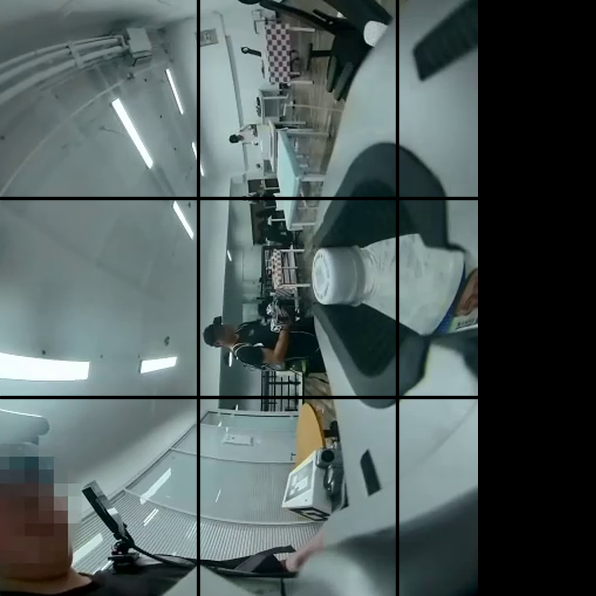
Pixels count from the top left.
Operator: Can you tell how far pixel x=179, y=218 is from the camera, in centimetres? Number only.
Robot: 365
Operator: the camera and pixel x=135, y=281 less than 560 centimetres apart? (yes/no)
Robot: yes
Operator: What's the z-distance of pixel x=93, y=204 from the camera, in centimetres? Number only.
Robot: 213
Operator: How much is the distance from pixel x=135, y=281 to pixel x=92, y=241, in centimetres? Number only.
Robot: 133
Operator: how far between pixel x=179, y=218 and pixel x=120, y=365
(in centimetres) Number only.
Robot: 337
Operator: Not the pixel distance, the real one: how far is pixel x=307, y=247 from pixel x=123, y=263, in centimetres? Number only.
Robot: 403
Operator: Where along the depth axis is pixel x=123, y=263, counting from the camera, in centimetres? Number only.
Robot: 306
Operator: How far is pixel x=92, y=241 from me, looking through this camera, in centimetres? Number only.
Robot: 226
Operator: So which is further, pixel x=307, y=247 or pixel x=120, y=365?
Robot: pixel x=307, y=247
